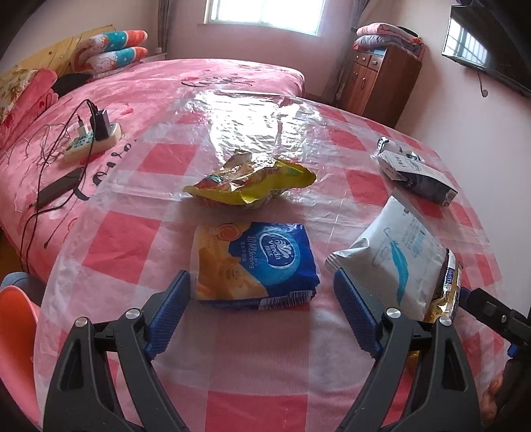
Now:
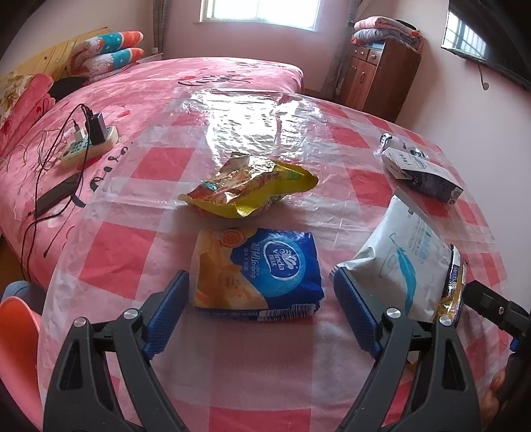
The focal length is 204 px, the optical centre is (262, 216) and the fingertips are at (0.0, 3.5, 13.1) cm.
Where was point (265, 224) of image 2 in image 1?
[264, 218]
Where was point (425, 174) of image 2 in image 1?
[420, 176]
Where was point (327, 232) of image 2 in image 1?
[323, 226]
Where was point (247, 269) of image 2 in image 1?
[246, 260]
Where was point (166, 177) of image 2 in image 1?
[171, 171]
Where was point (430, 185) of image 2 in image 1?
[425, 187]
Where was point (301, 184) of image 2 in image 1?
[300, 180]
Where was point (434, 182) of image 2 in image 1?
[429, 184]
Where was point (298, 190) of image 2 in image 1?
[296, 186]
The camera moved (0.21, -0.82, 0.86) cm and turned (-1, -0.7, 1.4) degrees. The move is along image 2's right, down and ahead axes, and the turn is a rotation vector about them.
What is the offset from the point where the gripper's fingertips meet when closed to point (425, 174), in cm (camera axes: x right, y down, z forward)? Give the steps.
Match in image 1: (420, 176)
Lens distortion: too large to triangulate
Depth ≈ 19.2 cm
Right of the camera ≈ 20.6 cm
Down from the camera ≈ -5.3 cm
Offset = (right, down, depth) - fingertips = (20.6, -5.3, 19.2) - (0.0, 3.5, 13.1) = (20.6, -8.8, 6.1) cm
Between the fingers? no
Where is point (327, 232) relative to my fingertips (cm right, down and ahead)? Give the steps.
Match in image 1: (323, 226)
Lens distortion: small
Without the rotation = (323, 226) rotated by (1, 0.7, -1.4) degrees = (326, 221)
Shift in y = 221 - 232 = -11 px
Pixels from centre = 221 - 216 = 5 px
Depth = (focal length · move down - pixels from centre · move ahead) / shift = (204 · (-0.82) - 5 · 0.86) / (-11) = (-167.28 - 4.3) / (-11) = -171.58 / (-11) = 15.6 cm
Right of the camera ≈ 5.1 cm
Down from the camera ≈ 1.2 cm
Offset = (right, down, depth) - fingertips = (5.1, 1.2, 15.6) - (0.0, 3.5, 13.1) = (5.1, -2.3, 2.5) cm
Between the fingers? no
